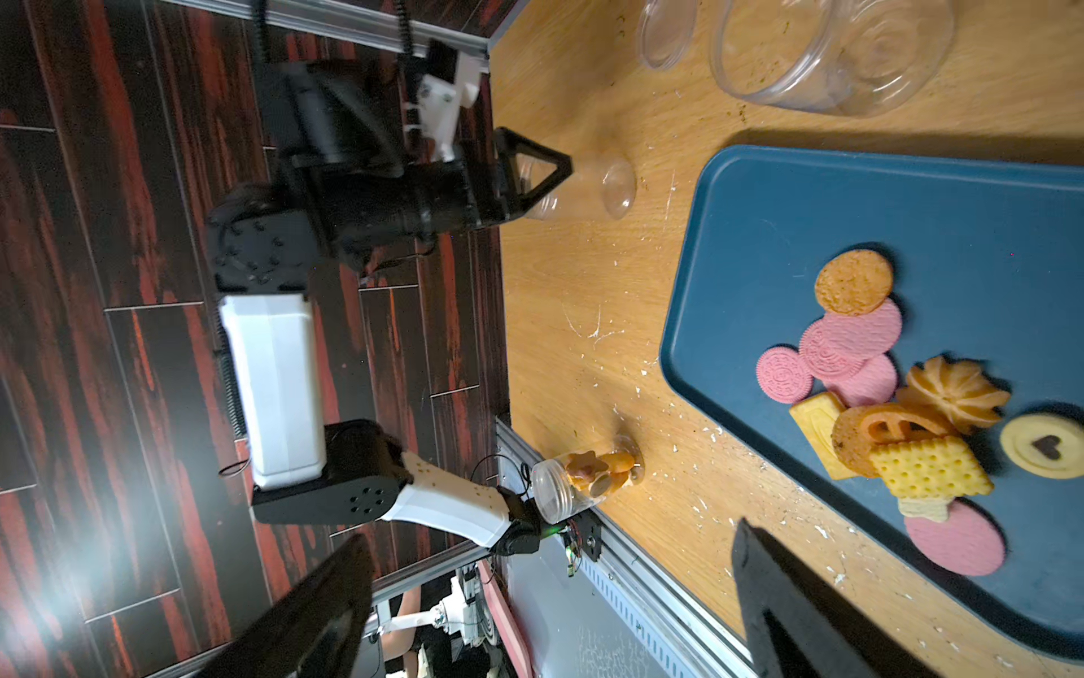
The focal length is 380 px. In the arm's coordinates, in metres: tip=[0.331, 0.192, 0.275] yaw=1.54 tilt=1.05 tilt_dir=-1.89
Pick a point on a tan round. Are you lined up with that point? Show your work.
Tan round: pixel (856, 276)
Where the gripper would land, going straight down: (929, 380)
Error right in the picture ≈ -0.045 m
Error up in the picture ≈ 0.054 m
Picture right, in the arm's axes = (cos(yaw), sin(yaw)) = (cos(1.54), sin(1.54)) = (0.031, 1.000)
Picture up, in the arm's axes = (-sin(yaw), cos(yaw)) = (-1.000, 0.031)
Move = error right · picture right + error up · picture up = -0.045 · (0.031, 1.000) + 0.054 · (-1.000, 0.031) = (-0.055, -0.043) m
New position = tip + move = (0.331, 0.192) + (-0.055, -0.043) = (0.276, 0.149) m
Distance to move = √((-0.055)² + (-0.043)²) = 0.070 m
Lined up (within 0.02 m)? 0.070 ≥ 0.02, so no
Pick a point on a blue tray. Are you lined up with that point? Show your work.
Blue tray: pixel (977, 229)
Where the gripper would land, going straight down: (929, 380)
Error right in the picture ≈ 0.006 m
Error up in the picture ≈ 0.080 m
Picture right, in the arm's axes = (cos(yaw), sin(yaw)) = (cos(1.54), sin(1.54)) = (0.031, 1.000)
Picture up, in the arm's axes = (-sin(yaw), cos(yaw)) = (-1.000, 0.031)
Move = error right · picture right + error up · picture up = 0.006 · (0.031, 1.000) + 0.080 · (-1.000, 0.031) = (-0.080, 0.008) m
New position = tip + move = (0.331, 0.192) + (-0.080, 0.008) = (0.251, 0.200) m
Distance to move = √((-0.080)² + 0.008²) = 0.080 m
Lined up (within 0.02 m)? 0.080 ≥ 0.02, so no
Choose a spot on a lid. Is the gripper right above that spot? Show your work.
Lid: pixel (664, 52)
Where the gripper would land, going straight down: (929, 380)
Error right in the picture ≈ -0.230 m
Error up in the picture ≈ 0.243 m
Picture right, in the arm's axes = (cos(yaw), sin(yaw)) = (cos(1.54), sin(1.54)) = (0.031, 1.000)
Picture up, in the arm's axes = (-sin(yaw), cos(yaw)) = (-1.000, 0.031)
Move = error right · picture right + error up · picture up = -0.230 · (0.031, 1.000) + 0.243 · (-1.000, 0.031) = (-0.250, -0.222) m
New position = tip + move = (0.331, 0.192) + (-0.250, -0.222) = (0.081, -0.030) m
Distance to move = √((-0.250)² + (-0.222)²) = 0.334 m
Lined up (within 0.02 m)? 0.334 ≥ 0.02, so no
